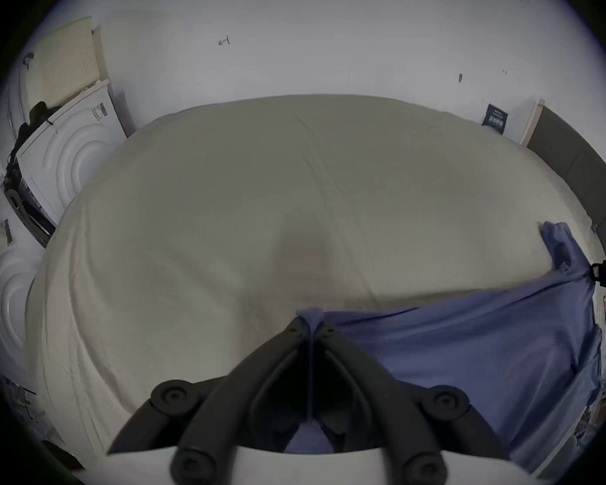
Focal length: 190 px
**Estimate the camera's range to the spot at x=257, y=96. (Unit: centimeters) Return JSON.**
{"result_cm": 63.4}

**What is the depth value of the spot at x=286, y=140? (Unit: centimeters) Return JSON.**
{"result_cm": 31.9}

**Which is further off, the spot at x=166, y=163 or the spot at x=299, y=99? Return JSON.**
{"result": "spot at x=299, y=99"}

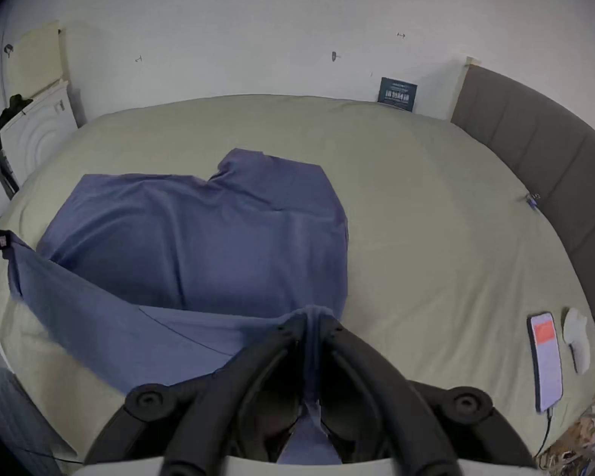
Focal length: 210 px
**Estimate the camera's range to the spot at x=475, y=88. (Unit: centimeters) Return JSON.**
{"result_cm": 50.2}

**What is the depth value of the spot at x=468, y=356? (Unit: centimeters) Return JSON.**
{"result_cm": 17.7}

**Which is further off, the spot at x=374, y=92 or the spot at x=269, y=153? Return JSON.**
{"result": "spot at x=374, y=92"}

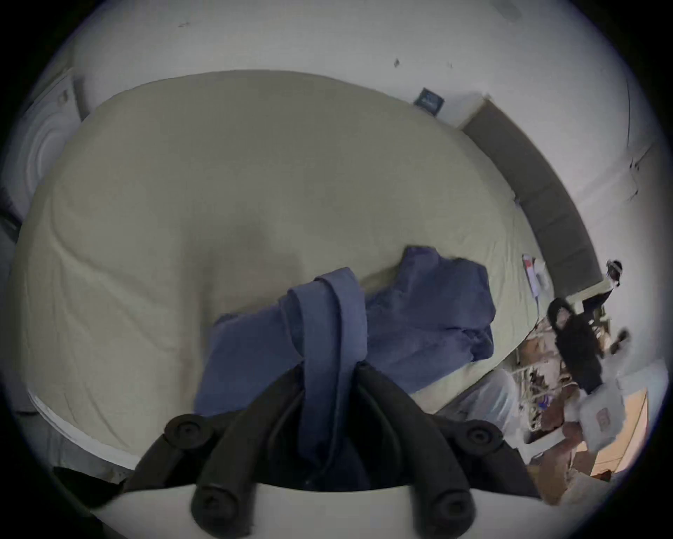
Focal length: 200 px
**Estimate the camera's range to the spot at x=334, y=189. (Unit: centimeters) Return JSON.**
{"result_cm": 30.5}

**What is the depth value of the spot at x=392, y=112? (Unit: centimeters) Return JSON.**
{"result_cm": 56.9}

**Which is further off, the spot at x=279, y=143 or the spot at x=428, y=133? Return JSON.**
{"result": "spot at x=428, y=133"}

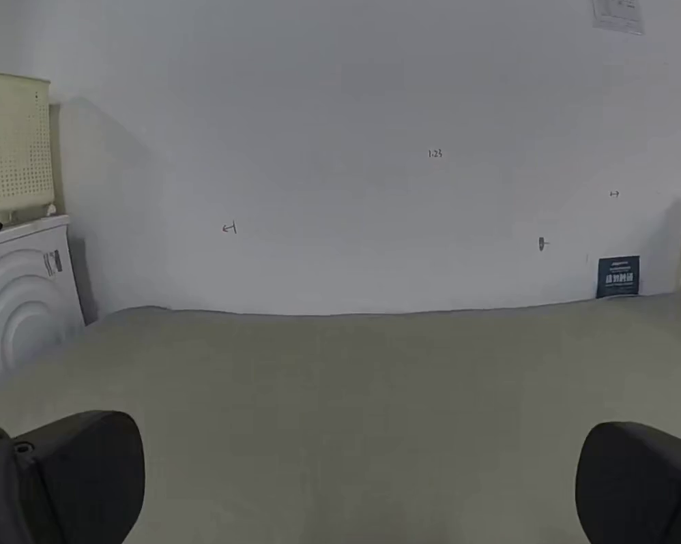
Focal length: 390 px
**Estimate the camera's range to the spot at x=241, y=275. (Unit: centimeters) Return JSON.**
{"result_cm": 122.1}

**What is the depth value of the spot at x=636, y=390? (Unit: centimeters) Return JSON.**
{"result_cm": 57.8}

